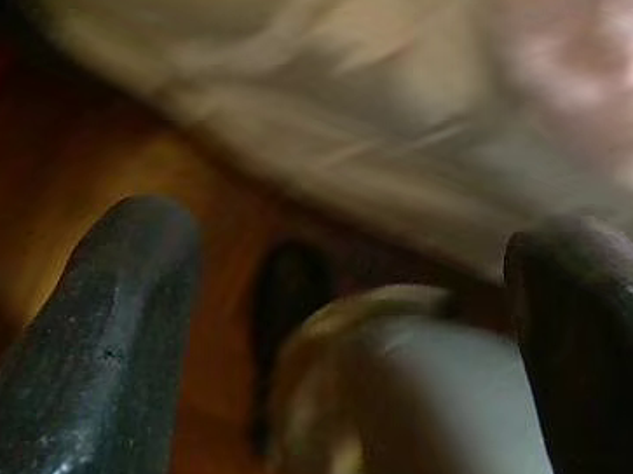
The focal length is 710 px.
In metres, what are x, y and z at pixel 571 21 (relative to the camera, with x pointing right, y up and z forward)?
(0.078, 0.066, 0.215)

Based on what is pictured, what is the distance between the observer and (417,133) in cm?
26.4

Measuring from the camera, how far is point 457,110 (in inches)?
9.98

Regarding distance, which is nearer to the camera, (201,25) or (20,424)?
(20,424)

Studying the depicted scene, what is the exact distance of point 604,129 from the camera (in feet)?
0.75

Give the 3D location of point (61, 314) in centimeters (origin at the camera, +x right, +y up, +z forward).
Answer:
(-2.5, -0.8, 6.8)

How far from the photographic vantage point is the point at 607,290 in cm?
7.5

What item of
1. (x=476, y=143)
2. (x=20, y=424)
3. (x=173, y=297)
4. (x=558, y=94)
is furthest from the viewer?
(x=476, y=143)

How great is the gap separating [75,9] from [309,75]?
0.299ft

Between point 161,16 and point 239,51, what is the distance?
0.03 m

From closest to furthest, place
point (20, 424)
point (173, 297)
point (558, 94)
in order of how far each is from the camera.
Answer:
point (20, 424), point (173, 297), point (558, 94)

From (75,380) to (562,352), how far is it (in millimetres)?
55

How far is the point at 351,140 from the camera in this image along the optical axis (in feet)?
0.89

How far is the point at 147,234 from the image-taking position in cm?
8.4

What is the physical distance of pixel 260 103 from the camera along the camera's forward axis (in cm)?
26.9

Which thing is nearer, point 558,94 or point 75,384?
point 75,384

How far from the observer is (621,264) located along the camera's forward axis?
7.9 cm

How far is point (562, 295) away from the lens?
8.5 centimetres

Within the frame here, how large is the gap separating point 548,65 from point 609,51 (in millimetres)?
18

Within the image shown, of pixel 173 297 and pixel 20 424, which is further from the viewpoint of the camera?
pixel 173 297

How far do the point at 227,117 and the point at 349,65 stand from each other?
0.202 feet

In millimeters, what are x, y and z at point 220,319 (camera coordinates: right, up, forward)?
(-92, -79, 671)

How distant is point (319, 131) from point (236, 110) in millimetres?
36
